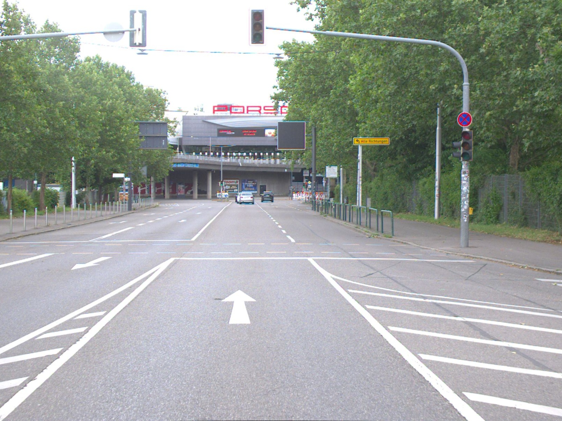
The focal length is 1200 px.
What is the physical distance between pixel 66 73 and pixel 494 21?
117 ft

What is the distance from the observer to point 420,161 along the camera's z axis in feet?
228

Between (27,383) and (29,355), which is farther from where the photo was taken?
(29,355)

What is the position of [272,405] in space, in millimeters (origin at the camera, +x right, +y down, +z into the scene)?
(-63, 1414, 8762)

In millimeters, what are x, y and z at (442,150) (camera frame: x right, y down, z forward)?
(8587, -3187, 64056)

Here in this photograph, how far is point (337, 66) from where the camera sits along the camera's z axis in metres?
72.3

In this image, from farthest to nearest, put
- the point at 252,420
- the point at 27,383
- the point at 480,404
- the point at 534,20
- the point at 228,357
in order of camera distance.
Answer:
the point at 534,20 > the point at 228,357 > the point at 27,383 > the point at 480,404 > the point at 252,420

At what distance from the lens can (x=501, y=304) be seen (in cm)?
1739

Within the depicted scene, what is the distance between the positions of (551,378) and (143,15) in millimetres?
25063

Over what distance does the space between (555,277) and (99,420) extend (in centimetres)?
1684

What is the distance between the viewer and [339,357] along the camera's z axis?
1139 cm

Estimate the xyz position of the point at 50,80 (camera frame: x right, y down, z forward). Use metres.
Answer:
(-12.38, -6.97, 64.56)

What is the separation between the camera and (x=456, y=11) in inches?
1530

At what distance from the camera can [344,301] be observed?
17.1m

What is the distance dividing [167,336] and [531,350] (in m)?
3.87

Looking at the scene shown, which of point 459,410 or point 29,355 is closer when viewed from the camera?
point 459,410

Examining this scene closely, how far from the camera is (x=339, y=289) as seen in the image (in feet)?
63.9

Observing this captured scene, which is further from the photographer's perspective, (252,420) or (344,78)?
(344,78)

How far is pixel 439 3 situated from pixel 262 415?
3167cm

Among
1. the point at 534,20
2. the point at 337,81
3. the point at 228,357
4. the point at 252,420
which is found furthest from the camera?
the point at 337,81

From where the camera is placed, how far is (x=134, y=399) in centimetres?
904

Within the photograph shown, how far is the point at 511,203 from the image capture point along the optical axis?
153ft

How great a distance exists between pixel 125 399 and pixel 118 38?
25.4 meters
